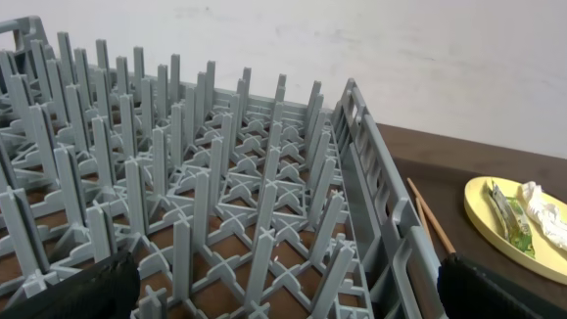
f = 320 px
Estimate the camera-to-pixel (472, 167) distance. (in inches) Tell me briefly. In this image, the depth of pixel (472, 167) is roughly 21.0 in.
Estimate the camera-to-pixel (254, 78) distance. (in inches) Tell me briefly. In this image, the depth of pixel (254, 78) is roughly 22.7 in.
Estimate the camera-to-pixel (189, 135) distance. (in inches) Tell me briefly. In this image, the depth of pixel (189, 135) is roughly 16.1 in.
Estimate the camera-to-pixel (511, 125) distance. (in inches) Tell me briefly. In this image, the depth of pixel (511, 125) is roughly 24.1 in.
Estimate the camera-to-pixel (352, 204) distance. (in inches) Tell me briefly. In this image, the depth of pixel (352, 204) is roughly 13.9 in.
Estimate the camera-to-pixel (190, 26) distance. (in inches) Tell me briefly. In this image, the depth of pixel (190, 26) is roughly 21.1 in.
